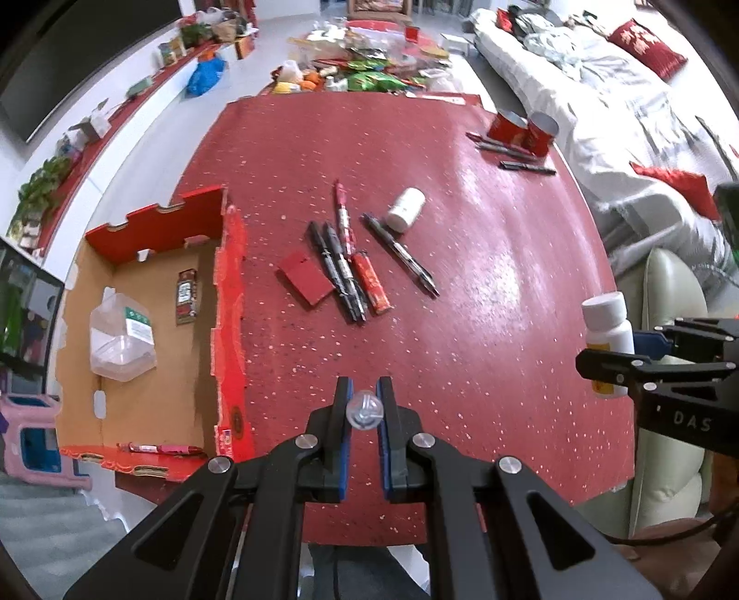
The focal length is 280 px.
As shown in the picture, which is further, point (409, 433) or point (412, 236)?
point (412, 236)

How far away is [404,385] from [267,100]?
63.9cm

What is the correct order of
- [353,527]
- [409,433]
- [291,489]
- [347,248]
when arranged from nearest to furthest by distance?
[291,489] → [409,433] → [353,527] → [347,248]

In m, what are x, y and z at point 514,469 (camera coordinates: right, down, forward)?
(0.043, 0.043, 0.062)

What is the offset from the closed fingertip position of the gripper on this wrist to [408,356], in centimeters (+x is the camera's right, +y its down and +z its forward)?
(5.4, 1.0, 18.2)

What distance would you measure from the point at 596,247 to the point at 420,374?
422mm

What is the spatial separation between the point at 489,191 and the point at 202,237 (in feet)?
1.44

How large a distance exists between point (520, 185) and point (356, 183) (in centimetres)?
29.3

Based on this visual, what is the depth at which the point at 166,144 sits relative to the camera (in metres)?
1.20

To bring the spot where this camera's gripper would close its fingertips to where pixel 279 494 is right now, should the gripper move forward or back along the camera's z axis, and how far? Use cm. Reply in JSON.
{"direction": "back", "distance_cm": 7.2}

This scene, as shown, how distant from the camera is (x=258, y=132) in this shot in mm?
437

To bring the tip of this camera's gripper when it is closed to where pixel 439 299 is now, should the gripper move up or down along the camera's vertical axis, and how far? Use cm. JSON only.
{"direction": "up", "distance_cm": 5.4}

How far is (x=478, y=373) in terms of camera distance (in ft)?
1.01

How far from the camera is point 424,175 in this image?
0.40m

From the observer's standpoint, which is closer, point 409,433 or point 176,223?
point 409,433

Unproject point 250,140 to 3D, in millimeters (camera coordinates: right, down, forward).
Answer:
(-204, -326, 428)

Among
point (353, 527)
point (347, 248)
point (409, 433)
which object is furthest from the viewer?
point (347, 248)

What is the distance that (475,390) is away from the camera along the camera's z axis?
30.1cm

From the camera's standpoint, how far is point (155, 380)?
280 millimetres

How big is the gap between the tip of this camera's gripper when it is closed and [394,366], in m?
0.18

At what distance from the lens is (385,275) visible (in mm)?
341

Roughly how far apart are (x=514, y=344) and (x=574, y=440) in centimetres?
17.3

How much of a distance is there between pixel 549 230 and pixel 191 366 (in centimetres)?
56.1

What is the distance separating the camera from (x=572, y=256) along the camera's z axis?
1.212 ft

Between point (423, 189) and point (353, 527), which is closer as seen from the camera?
point (353, 527)

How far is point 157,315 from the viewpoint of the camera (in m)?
0.31

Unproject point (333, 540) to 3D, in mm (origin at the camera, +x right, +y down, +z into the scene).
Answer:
(-29, 247, 240)
